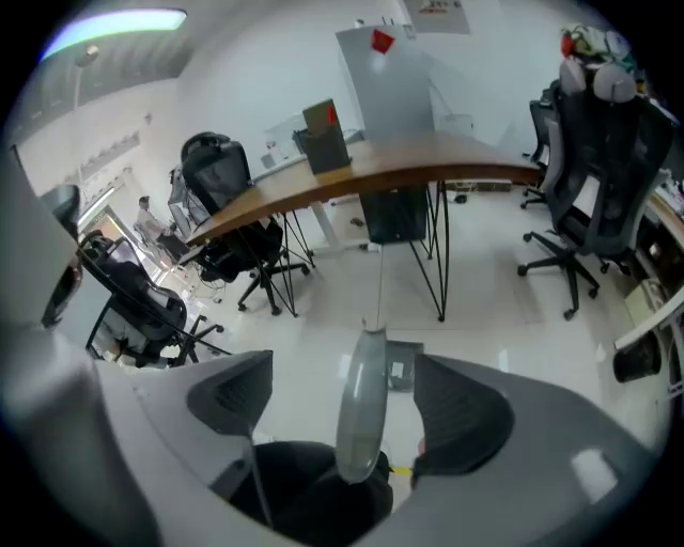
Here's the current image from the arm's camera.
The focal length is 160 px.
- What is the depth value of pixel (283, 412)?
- about 0.636 m
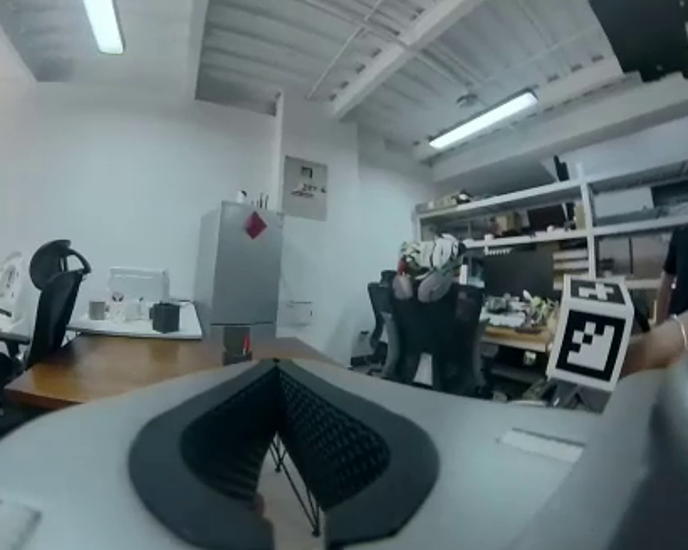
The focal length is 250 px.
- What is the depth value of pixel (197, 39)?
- about 1.145 m
